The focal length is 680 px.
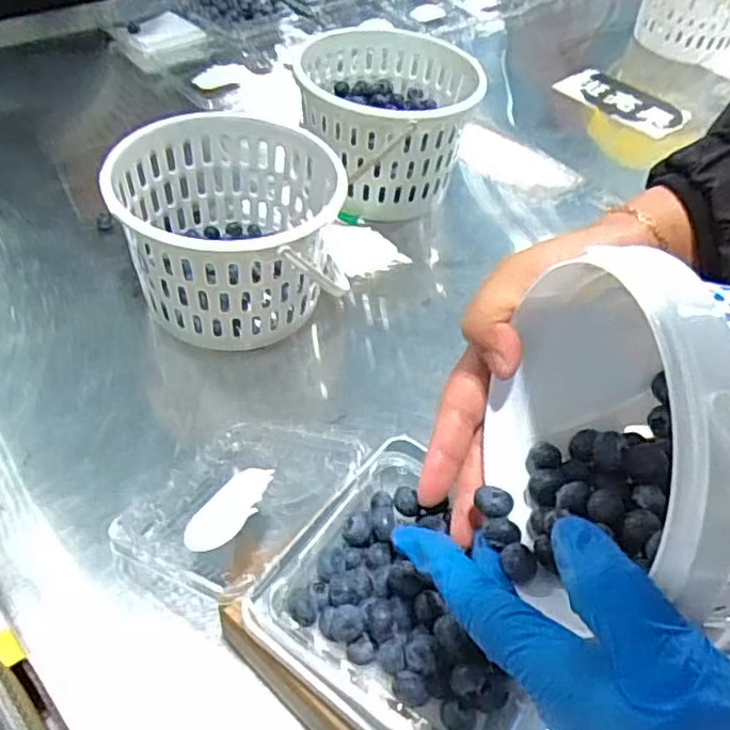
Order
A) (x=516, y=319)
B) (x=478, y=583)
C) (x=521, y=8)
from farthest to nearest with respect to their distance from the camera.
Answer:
(x=521, y=8), (x=516, y=319), (x=478, y=583)

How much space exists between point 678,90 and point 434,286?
627 mm

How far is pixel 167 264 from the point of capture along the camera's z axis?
491mm

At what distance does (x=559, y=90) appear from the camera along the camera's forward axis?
0.936 meters

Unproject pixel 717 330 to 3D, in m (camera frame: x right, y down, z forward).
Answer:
(0.104, -0.010, 0.202)

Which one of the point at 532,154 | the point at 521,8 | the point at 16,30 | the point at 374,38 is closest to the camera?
the point at 374,38

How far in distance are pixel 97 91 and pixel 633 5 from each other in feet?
2.868

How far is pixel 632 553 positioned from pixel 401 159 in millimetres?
442

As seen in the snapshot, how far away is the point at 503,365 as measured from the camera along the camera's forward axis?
0.285 meters

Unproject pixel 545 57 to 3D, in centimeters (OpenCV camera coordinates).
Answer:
(27.4, -46.7, 103.7)

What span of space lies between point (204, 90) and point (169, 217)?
0.364 meters

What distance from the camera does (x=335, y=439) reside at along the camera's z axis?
0.495 metres

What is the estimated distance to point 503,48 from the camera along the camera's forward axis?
1028mm

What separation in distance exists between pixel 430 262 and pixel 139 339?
0.271 meters

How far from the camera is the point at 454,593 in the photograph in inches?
9.32

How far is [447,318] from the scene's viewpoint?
1.920 feet

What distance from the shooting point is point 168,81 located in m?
0.861

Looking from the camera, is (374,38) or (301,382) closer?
(301,382)

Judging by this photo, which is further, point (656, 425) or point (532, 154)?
point (532, 154)

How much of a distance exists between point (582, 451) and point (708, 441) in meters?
0.124

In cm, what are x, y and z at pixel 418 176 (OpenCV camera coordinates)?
(5.1, -17.8, 64.5)

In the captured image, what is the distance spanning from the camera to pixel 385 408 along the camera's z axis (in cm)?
51.8

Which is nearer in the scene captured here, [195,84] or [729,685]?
[729,685]
